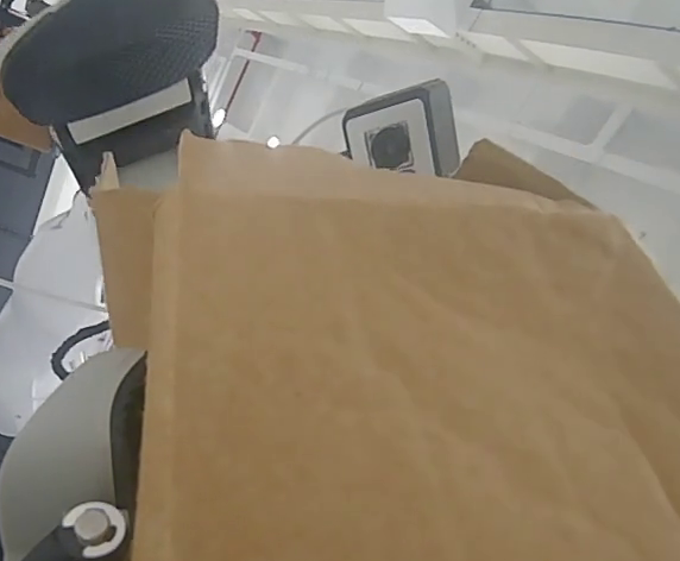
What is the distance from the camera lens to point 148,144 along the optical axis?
0.631 ft

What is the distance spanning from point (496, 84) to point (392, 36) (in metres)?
1.27

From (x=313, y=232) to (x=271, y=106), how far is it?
8.05 metres

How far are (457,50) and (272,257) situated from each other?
7.07 metres

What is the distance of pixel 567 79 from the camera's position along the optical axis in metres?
6.24

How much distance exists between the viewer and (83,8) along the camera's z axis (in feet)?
0.44

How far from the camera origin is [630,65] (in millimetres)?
5580

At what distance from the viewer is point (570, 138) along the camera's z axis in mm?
6099

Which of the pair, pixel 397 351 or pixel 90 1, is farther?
pixel 90 1

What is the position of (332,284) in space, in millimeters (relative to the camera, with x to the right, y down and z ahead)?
(-1, 1, 92)

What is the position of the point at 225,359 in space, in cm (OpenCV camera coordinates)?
(-1.5, 1.0, 7.7)

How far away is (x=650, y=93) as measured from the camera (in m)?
5.78

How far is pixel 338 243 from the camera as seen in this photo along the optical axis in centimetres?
9.9

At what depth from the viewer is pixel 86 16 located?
0.14 metres

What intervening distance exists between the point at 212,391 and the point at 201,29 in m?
0.12
